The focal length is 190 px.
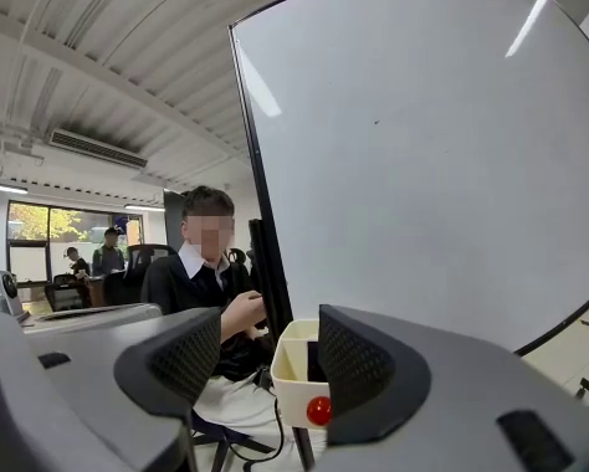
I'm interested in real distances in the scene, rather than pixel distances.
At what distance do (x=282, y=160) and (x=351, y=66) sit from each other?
22.0 cm

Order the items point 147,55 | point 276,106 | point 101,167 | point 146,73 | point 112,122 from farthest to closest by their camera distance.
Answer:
point 101,167 → point 112,122 → point 146,73 → point 147,55 → point 276,106

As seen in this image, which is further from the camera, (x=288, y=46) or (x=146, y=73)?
(x=146, y=73)

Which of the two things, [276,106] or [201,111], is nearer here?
[276,106]

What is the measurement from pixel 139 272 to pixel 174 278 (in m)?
0.32

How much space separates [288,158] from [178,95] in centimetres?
277.4

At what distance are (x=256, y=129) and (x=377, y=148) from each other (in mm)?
210

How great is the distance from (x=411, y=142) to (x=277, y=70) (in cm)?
29.0

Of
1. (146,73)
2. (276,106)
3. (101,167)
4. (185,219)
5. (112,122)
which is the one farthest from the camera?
(101,167)

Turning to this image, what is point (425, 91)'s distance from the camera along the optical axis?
22.4 cm

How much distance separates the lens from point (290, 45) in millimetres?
280

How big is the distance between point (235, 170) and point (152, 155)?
1936 mm

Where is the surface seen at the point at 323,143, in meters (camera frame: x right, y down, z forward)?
(0.049, -0.144, 0.272)

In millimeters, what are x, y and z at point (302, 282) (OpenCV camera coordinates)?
(13, 70, 285)

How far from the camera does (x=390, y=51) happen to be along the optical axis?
23.0 centimetres

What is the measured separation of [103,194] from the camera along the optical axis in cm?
313.1

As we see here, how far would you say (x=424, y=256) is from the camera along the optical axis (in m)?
0.24

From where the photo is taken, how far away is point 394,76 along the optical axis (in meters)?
0.23

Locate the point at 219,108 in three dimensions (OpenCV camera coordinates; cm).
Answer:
(-115.8, -199.2, 237.5)

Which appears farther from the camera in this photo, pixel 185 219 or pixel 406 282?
pixel 185 219

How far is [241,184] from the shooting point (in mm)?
4209

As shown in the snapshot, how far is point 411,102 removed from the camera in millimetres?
233

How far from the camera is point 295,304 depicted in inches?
11.32
